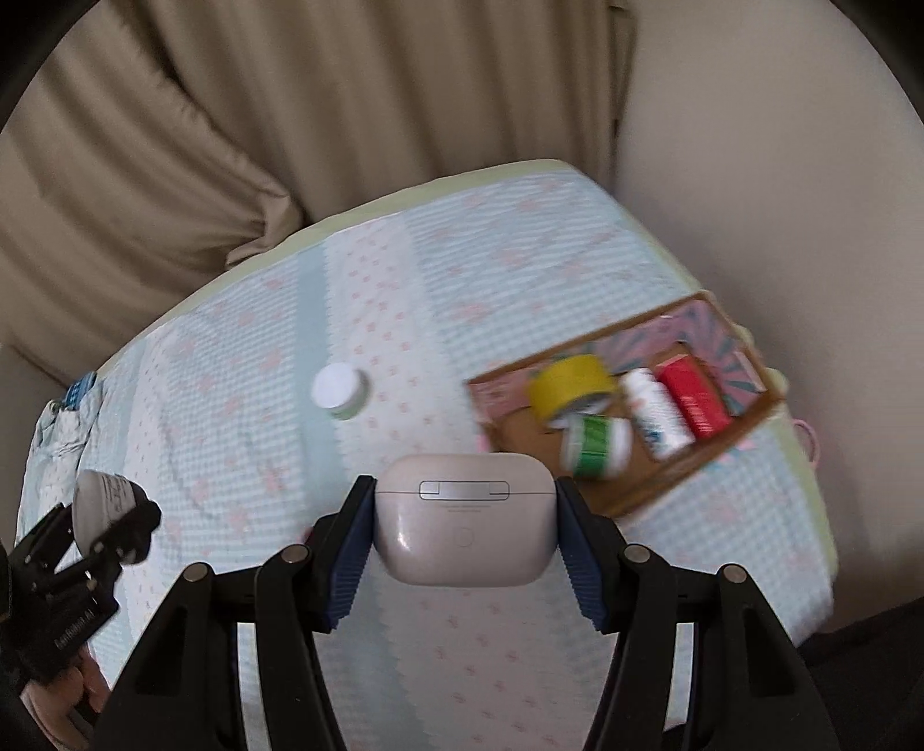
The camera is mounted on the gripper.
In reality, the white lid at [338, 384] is 3 inches wide.
